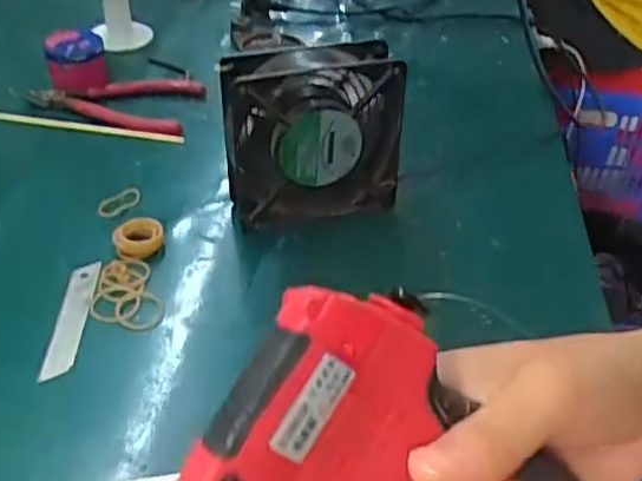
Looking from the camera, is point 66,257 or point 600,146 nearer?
point 66,257

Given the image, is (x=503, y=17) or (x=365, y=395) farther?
(x=503, y=17)

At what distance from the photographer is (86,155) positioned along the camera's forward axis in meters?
0.593

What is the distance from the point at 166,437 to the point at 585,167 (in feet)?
3.982

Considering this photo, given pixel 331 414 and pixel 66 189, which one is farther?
pixel 66 189

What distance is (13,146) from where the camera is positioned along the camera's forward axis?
23.76 inches

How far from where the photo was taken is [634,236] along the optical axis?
1423 millimetres

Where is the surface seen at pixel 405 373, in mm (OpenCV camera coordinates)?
(27, 42, 233)

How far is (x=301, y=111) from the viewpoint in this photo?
48.6 centimetres

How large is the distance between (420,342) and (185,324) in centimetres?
25.3

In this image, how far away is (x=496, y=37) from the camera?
30.57 inches

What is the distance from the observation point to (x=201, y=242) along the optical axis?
525 mm

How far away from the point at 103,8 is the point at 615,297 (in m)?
1.048

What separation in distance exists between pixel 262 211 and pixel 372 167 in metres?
0.086

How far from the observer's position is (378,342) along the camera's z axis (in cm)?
23.0

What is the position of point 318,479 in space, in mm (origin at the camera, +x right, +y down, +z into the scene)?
(-1, 73, 226)

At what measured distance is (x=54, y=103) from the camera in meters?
0.664

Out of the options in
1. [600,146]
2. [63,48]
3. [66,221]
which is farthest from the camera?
[600,146]

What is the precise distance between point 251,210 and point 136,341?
0.137 meters

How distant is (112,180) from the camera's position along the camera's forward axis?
57.7cm

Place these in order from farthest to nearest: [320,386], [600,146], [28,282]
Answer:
[600,146] > [28,282] > [320,386]

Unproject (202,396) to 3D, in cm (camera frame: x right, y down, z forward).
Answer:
(-6.7, 8.8, 41.7)

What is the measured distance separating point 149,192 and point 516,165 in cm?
29.3
